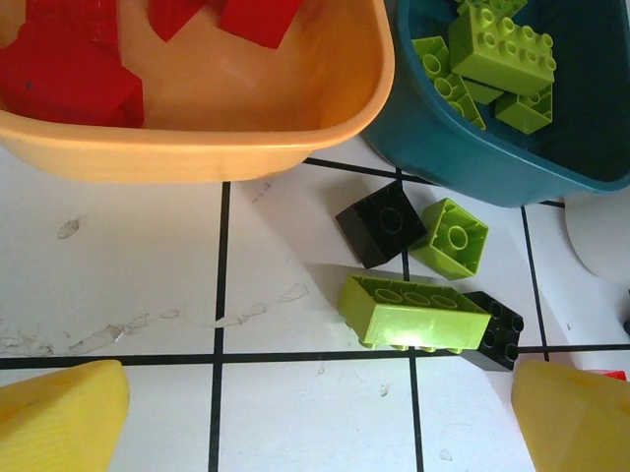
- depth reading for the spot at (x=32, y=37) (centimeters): 13.7
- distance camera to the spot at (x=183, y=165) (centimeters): 14.6
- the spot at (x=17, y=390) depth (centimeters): 7.4
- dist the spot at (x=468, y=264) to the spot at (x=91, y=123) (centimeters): 18.3
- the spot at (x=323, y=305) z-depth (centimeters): 19.0
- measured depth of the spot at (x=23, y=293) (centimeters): 14.5
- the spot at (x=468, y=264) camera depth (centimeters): 20.5
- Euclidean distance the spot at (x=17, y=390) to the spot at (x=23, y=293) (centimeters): 8.8
